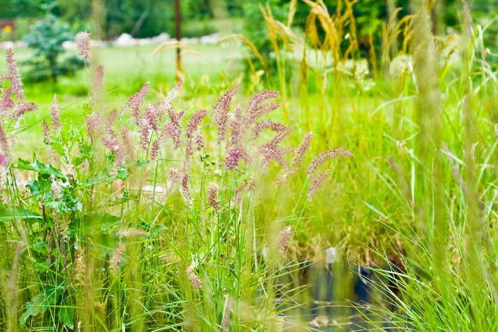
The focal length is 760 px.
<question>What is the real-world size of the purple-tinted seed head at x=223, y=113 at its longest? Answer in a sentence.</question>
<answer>I'd guess 0.3ft.</answer>
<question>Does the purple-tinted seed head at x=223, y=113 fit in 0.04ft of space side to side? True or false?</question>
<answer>False</answer>
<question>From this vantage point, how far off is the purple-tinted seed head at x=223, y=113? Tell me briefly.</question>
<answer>Close to 4.2ft.</answer>
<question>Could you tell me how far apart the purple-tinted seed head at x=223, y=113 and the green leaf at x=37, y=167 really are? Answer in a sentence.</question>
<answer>They're about 1.1ft apart.</answer>
